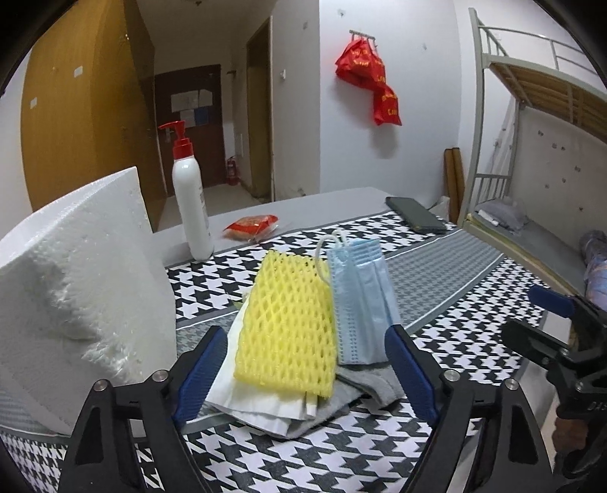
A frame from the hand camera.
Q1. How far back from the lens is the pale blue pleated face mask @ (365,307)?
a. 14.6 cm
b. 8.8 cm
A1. a. 14.6 cm

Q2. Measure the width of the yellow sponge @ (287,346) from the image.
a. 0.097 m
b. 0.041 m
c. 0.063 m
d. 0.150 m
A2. c. 0.063 m

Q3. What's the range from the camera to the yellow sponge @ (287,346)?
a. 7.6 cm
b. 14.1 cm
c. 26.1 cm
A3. b. 14.1 cm

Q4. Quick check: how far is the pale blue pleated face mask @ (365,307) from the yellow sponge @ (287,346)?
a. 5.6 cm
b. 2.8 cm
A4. a. 5.6 cm

